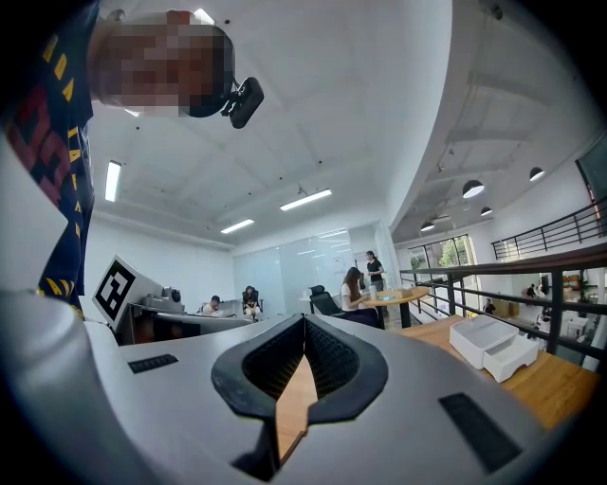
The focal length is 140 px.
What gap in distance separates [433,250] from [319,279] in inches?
189.13

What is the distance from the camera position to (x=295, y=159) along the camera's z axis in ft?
9.55

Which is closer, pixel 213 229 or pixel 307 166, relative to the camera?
pixel 307 166

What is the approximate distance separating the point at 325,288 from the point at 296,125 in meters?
3.69

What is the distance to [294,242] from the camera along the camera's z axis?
4.26m

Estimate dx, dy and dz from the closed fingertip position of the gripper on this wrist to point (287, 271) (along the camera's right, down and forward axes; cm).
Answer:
(-46.6, 72.4, 405.4)

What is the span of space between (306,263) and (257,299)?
181.8 cm

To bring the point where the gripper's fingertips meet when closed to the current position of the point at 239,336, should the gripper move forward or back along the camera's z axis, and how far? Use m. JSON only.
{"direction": "back", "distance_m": 0.037}

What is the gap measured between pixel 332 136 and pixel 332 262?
9.626 ft

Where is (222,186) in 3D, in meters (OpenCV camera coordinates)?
(-2.133, -1.550, 3.301)

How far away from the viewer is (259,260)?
4.64m

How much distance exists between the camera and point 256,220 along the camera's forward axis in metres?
4.94

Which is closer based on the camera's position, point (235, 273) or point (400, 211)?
point (400, 211)

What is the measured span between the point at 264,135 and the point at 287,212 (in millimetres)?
2487

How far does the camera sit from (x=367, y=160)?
9.786ft

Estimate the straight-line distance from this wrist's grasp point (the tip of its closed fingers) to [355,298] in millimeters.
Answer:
2081

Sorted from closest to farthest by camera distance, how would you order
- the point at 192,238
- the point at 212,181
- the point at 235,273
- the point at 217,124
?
the point at 217,124, the point at 212,181, the point at 192,238, the point at 235,273

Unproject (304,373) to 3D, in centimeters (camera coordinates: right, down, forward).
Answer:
(0.5, 57.0, 50.7)

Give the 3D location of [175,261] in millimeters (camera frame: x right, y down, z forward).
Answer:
(-3802, 499, 3408)

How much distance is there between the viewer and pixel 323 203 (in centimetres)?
408.5

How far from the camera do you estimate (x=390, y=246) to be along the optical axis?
3.15 metres

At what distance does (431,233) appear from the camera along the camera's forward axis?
14.797 ft

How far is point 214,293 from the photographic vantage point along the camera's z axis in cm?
415.3

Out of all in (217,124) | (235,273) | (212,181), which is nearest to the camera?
(217,124)

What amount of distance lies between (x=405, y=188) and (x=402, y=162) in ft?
1.27

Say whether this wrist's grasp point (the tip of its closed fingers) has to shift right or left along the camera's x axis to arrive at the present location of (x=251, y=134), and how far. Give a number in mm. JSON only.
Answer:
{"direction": "left", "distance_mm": 949}

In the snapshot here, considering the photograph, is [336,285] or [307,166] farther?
[336,285]
